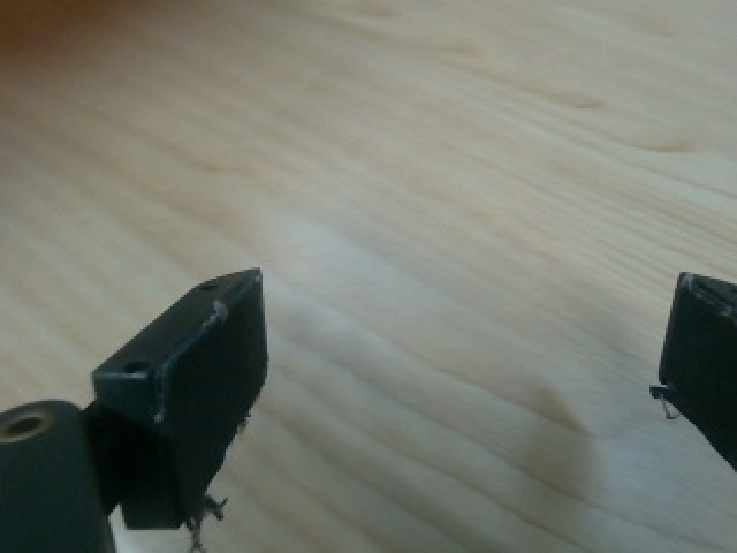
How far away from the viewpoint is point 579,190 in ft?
0.490

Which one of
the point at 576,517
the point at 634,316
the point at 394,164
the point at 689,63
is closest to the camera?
the point at 576,517

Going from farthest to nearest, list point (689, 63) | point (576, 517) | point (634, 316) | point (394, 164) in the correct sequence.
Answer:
1. point (689, 63)
2. point (394, 164)
3. point (634, 316)
4. point (576, 517)

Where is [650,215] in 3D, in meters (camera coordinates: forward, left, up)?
(0.145, -0.086, 0.019)

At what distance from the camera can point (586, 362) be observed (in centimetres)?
12.2

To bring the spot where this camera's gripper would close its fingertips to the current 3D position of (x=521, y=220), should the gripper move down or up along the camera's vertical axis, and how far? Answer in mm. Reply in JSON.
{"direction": "up", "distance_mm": 23}

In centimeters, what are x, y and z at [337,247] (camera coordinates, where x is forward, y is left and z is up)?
(13.8, 0.8, 0.8)

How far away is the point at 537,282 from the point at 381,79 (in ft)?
0.292

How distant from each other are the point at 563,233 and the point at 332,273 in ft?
0.221

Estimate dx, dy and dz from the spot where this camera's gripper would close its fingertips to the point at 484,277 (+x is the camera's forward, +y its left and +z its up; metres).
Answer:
(0.023, -0.013, 0.006)

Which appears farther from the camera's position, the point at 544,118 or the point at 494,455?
the point at 544,118

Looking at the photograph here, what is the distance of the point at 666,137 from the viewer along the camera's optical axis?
16.1 cm

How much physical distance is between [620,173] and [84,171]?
160mm

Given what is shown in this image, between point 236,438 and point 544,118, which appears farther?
point 544,118

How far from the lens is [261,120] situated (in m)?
0.160

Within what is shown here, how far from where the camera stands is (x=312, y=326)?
126mm

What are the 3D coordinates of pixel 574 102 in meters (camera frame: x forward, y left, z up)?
(0.168, -0.072, 0.061)

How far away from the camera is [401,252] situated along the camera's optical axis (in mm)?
137

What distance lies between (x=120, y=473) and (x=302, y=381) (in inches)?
2.15

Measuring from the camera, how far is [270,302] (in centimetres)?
12.9

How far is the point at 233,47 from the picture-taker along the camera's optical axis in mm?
177

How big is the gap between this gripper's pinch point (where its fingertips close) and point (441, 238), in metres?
0.033

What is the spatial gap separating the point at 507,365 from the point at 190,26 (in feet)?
0.519

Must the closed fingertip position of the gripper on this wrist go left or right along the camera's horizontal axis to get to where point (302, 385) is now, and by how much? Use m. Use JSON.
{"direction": "left", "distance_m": 0.034}

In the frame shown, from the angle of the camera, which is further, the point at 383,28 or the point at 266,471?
the point at 383,28

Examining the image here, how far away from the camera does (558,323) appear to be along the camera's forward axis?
127 mm

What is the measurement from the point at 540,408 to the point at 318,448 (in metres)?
0.052
